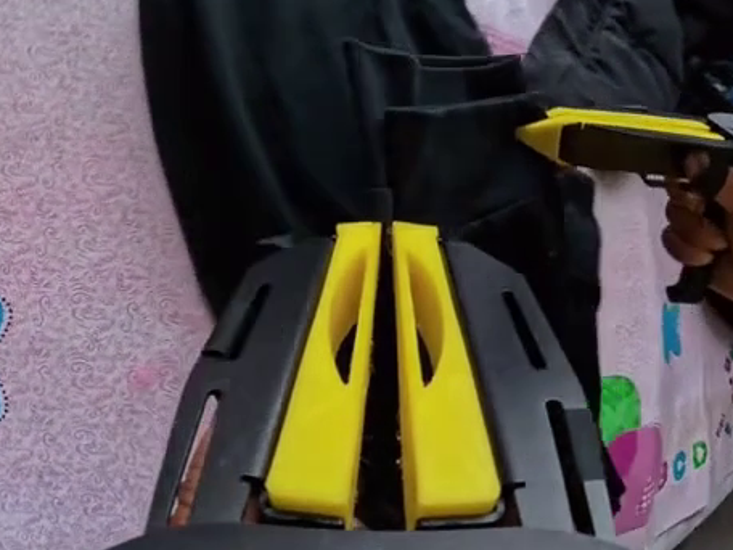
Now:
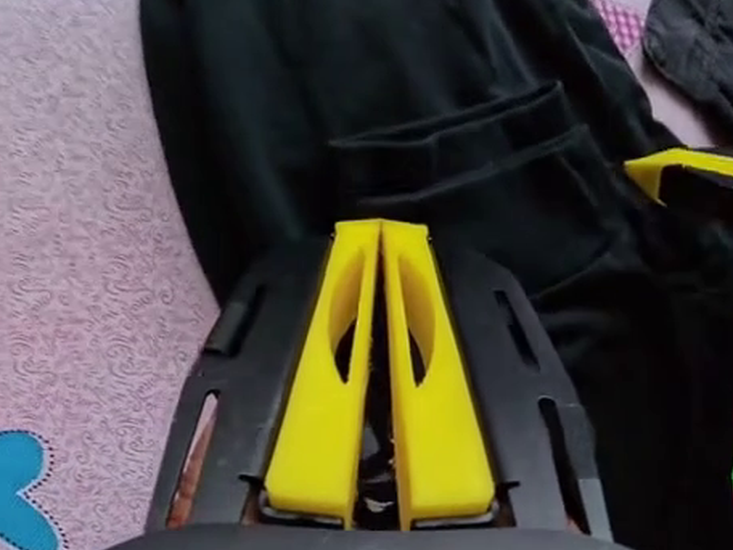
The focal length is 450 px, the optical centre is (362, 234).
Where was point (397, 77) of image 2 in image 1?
[323, 55]
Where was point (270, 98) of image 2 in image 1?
[233, 54]
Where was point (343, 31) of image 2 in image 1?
[289, 17]
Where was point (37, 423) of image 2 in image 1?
[3, 287]
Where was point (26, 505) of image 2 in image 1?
out of view
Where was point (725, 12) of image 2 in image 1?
[600, 48]
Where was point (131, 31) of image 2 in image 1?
out of view
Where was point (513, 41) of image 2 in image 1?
[413, 47]
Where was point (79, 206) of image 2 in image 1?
[73, 115]
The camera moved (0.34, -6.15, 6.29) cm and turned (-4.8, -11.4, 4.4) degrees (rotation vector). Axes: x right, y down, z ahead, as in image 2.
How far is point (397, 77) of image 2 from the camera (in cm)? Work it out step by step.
Match in image 1: (323, 55)
Lens distortion: too large to triangulate
Estimated depth ≈ 18.5 cm
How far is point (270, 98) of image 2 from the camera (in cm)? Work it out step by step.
Match in image 1: (233, 54)
Lens distortion: too large to triangulate
Estimated depth ≈ 17.1 cm
